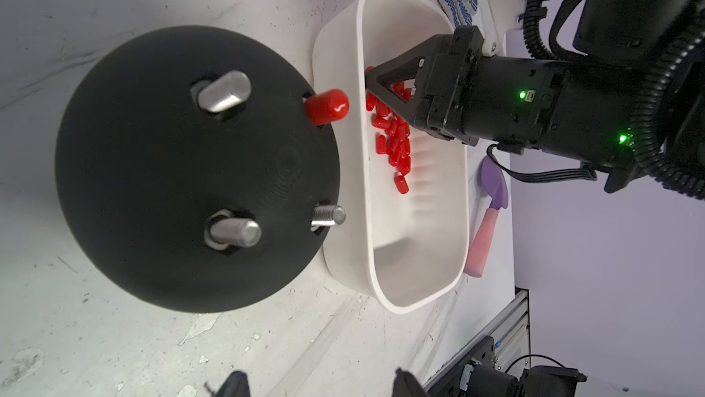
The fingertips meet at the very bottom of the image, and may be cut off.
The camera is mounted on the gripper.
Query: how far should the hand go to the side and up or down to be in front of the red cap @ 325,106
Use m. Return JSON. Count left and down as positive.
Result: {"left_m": 0.00, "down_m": -0.07}
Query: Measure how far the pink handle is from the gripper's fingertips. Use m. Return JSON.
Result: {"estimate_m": 0.43}
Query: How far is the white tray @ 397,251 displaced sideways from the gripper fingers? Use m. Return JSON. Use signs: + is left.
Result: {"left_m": -0.08}
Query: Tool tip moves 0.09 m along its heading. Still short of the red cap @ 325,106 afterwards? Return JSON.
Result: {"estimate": false}
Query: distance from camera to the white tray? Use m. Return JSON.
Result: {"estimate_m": 0.35}
